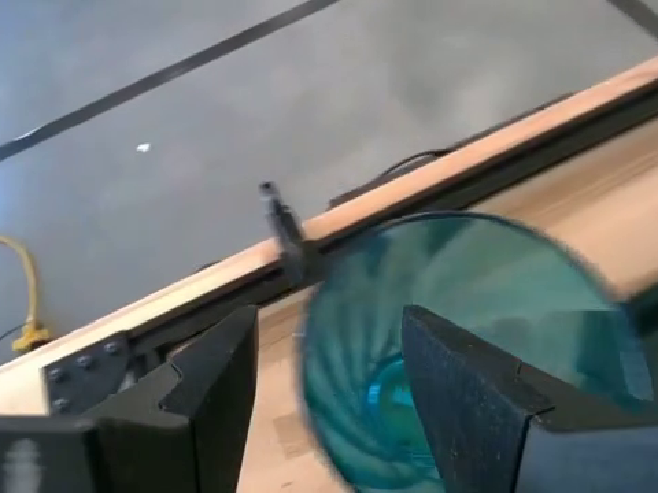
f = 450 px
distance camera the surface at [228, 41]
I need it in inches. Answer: Close to 64.8in.
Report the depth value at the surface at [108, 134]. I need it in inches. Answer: Approximately 60.2in.
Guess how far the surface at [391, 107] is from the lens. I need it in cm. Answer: It's 143.7cm away.
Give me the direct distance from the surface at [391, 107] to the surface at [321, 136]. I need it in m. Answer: I'd say 0.241m.
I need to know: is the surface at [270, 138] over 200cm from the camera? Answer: Nope
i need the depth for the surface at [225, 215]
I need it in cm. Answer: 134.0cm from the camera.
